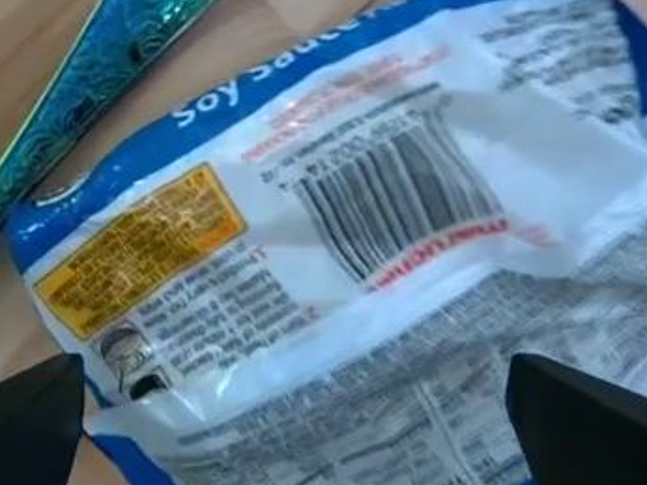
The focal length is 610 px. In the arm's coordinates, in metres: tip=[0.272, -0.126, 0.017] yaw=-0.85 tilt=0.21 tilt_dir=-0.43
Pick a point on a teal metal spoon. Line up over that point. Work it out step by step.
Teal metal spoon: at (73, 117)
Where the gripper would land: (302, 377)
Gap right in the image ≈ -0.039 m
Gap up in the image ≈ 0.045 m
Image right, in the arm's axes = (cos(yaw), sin(yaw)) = (cos(-0.85), sin(-0.85)) = (0.660, -0.751)
Image up, in the arm's axes = (-sin(yaw), cos(yaw)) = (0.751, 0.660)
Move = gap right × image right + gap up × image up = -0.039 × (0.660, -0.751) + 0.045 × (0.751, 0.660) = (0.008, 0.059) m
New position = tip + move = (0.272, -0.126) + (0.008, 0.059) = (0.280, -0.067) m
Distance to move = √(0.008² + 0.059²) = 0.060 m
Lined up before the move (within 0.02 m)? 0.060 ≥ 0.02, so no
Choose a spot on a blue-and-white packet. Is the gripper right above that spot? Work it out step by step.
Blue-and-white packet: at (393, 249)
Where the gripper would land: (302, 377)
Gap right in the image ≈ 0.015 m
Gap up in the image ≈ 0.023 m
Image right, in the arm's axes = (cos(yaw), sin(yaw)) = (cos(-0.85), sin(-0.85)) = (0.660, -0.751)
Image up, in the arm's axes = (-sin(yaw), cos(yaw)) = (0.751, 0.660)
Move = gap right × image right + gap up × image up = 0.015 × (0.660, -0.751) + 0.023 × (0.751, 0.660) = (0.027, 0.004) m
New position = tip + move = (0.272, -0.126) + (0.027, 0.004) = (0.299, -0.122) m
Distance to move = √(0.027² + 0.004²) = 0.027 m
Lined up (within 0.02 m)? 0.027 ≥ 0.02, so no
